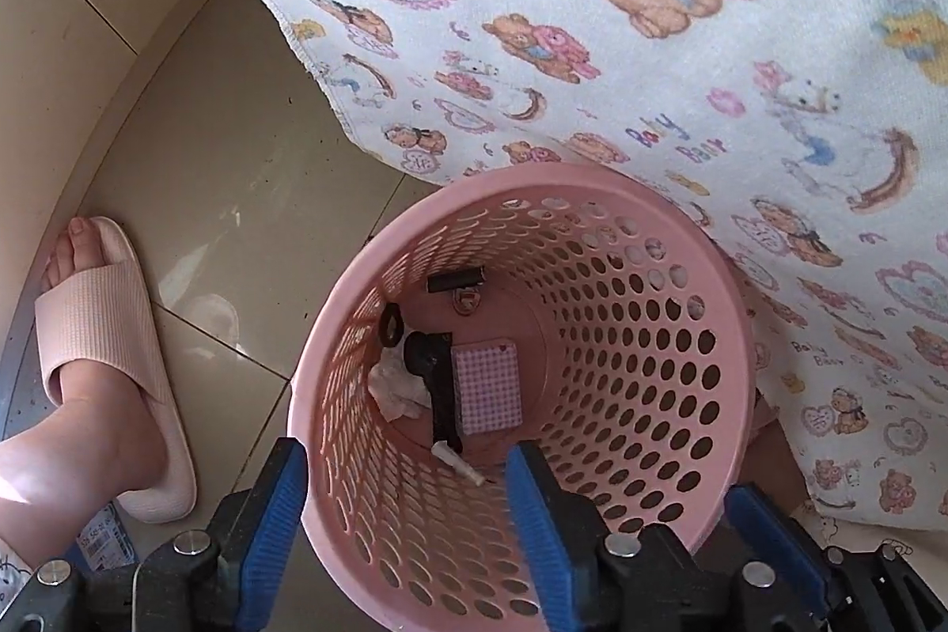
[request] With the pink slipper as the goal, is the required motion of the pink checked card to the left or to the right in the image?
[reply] left
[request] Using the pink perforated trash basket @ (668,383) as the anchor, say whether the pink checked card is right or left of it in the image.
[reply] left
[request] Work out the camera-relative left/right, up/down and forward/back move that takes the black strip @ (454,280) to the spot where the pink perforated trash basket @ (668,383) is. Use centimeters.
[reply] right 12.8; down 7.4; back 11.5
